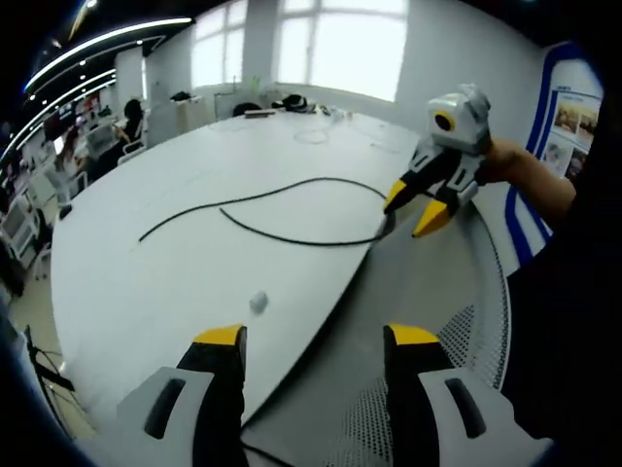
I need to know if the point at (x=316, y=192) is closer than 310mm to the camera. nope
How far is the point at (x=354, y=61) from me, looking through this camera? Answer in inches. I'd estimate 66.7in.
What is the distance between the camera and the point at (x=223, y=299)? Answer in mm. Approximately 317mm.
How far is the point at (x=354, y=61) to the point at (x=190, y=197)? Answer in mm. About 2355mm.
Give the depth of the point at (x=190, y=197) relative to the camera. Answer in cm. 50.6cm, roughly.
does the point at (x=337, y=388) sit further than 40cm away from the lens nope
